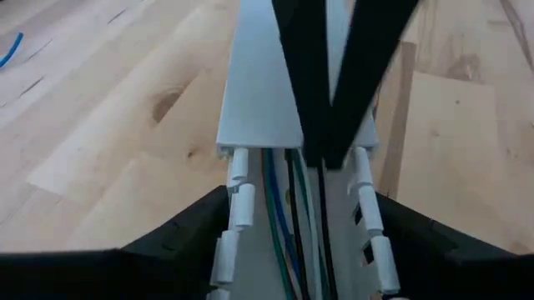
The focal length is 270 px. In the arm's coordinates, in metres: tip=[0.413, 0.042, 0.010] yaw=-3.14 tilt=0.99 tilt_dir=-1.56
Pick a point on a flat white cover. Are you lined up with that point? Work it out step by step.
Flat white cover: pixel (267, 83)
Going straight down, the gripper lands at: (293, 201)
Gap right in the picture ~ -0.011 m
Gap up in the picture ~ 0.033 m
Picture right, in the arm's axes = (cos(yaw), sin(yaw)) = (cos(-3.14), sin(-3.14)) = (-1.000, -0.002)
Picture up, in the arm's axes = (-sin(yaw), cos(yaw)) = (0.002, -1.000)
Move = gap right * picture right + gap up * picture up = -0.011 * (-1.000, -0.002) + 0.033 * (0.002, -1.000) = (0.011, -0.033) m
Goal = tip + move = (0.413, 0.042) + (0.011, -0.033) = (0.424, 0.009) m
Distance to move = sqrt(0.011**2 + (-0.033)**2) = 0.035 m
Lined up (within 0.02 m)? 0.035 >= 0.02, so no
